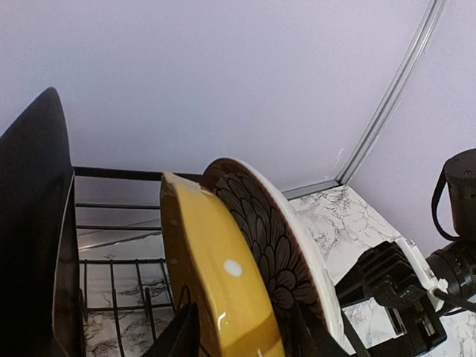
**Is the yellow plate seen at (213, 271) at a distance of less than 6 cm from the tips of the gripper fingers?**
Yes

